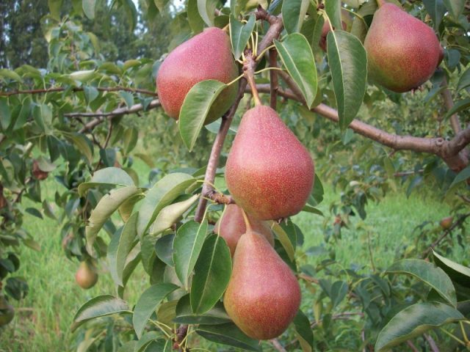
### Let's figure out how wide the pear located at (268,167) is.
~68 mm.

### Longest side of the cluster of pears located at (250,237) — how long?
~187 mm.

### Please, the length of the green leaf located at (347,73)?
~84 mm.

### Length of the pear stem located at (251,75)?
~49 mm.

